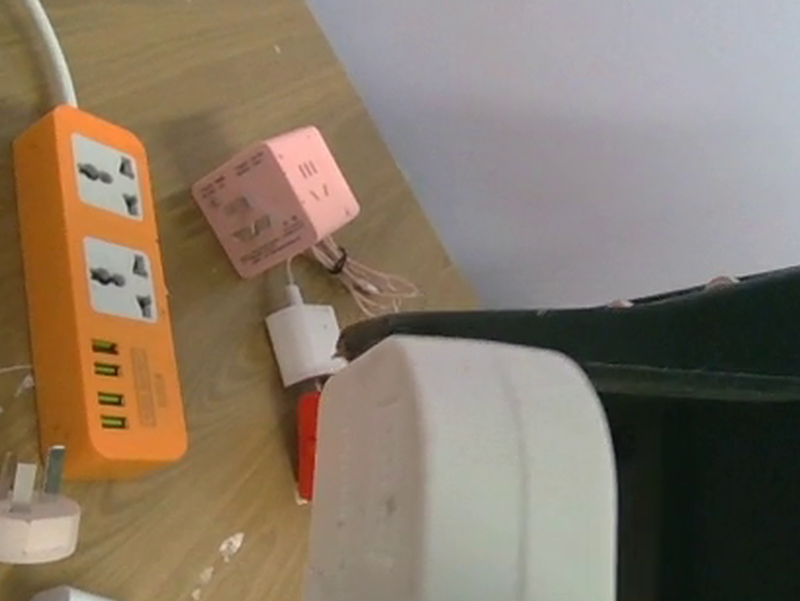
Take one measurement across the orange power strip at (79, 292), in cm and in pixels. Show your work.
Physical span: about 5.5 cm
Edge pixels: (28, 299), (162, 283)
Span in the image = sqrt((162 - 28)^2 + (299 - 283)^2) = 135 px
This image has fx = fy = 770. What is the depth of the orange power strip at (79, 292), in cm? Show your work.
Distance from the camera = focal length * physical span / span in the image = 770 * 5.5 / 135 = 31.4 cm
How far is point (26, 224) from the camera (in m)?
0.32
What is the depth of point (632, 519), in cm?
14.3
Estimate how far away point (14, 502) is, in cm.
25.6
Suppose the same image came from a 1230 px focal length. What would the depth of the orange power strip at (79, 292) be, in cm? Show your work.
Distance from the camera = focal length * physical span / span in the image = 1230 * 5.5 / 135 = 50.1 cm
